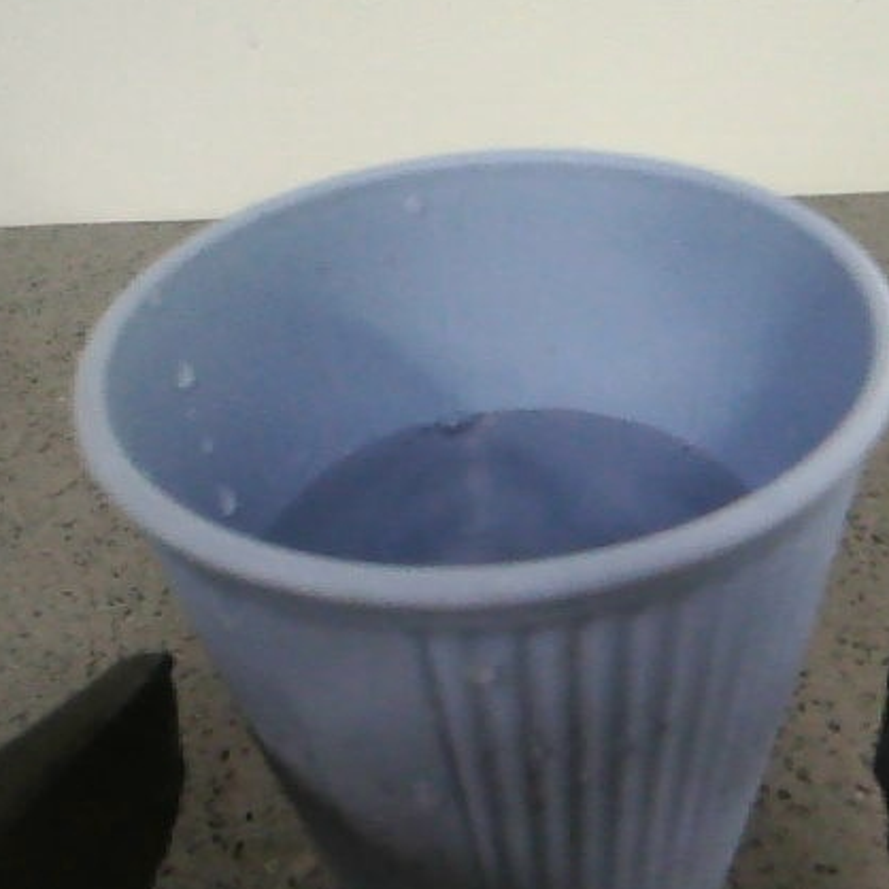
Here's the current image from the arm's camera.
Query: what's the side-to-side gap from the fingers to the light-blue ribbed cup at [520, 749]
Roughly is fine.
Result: 3 millimetres left
